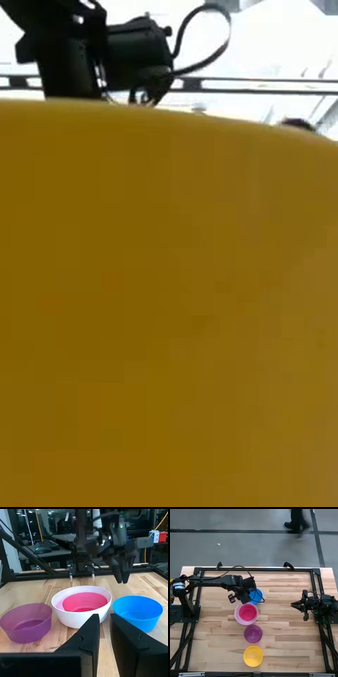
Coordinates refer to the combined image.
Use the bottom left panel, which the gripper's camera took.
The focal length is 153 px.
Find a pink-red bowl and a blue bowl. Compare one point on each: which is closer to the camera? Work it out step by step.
Pink-red bowl: pixel (85, 601), depth: about 46.0 cm
Blue bowl: pixel (137, 611), depth: about 41.6 cm
Compare the depths: 41.6 < 46.0
Closer to the camera: blue bowl
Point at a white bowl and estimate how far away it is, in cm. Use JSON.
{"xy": [79, 618], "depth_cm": 33.2}
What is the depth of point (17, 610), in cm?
39.8
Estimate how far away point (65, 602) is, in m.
0.430
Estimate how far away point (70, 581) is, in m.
0.710
